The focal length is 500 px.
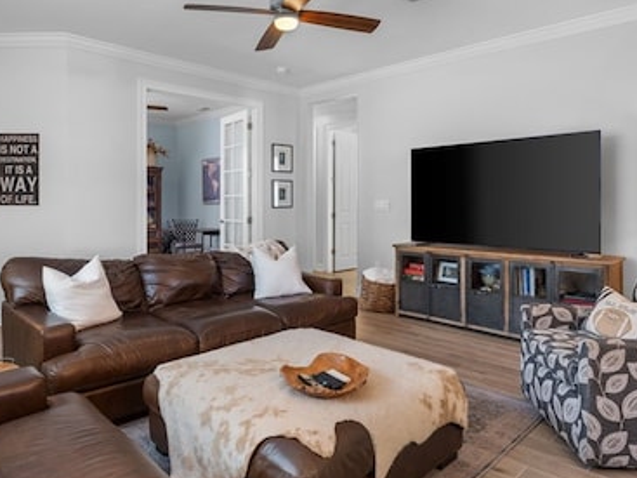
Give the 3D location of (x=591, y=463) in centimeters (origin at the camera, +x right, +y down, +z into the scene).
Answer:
(121, 100, 243)

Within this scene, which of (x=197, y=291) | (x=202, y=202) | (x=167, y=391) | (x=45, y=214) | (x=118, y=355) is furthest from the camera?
(x=202, y=202)

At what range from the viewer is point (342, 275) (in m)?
7.82

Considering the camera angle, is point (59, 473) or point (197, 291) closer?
point (59, 473)

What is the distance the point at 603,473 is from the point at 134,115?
14.8ft

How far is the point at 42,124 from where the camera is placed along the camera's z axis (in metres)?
4.30

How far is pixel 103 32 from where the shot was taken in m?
4.13

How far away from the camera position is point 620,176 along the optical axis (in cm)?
417

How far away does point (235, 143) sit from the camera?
6192 millimetres

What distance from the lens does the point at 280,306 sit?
11.6 feet

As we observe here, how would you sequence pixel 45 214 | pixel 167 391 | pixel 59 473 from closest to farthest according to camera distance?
pixel 59 473 → pixel 167 391 → pixel 45 214

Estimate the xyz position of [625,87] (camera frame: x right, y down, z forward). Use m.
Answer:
(2.41, -1.21, 4.05)

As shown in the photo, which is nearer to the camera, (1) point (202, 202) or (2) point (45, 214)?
(2) point (45, 214)

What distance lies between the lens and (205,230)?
838cm

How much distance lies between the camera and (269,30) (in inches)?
122

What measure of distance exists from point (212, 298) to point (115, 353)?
123cm

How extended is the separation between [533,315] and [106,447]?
245 cm

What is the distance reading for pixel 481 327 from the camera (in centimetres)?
460

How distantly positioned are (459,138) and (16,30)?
424cm

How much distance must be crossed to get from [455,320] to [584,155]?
5.83 ft

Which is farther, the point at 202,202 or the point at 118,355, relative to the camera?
the point at 202,202

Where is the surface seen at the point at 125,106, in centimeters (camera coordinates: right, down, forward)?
(-193, -132, 470)

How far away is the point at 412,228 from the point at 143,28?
10.5 ft
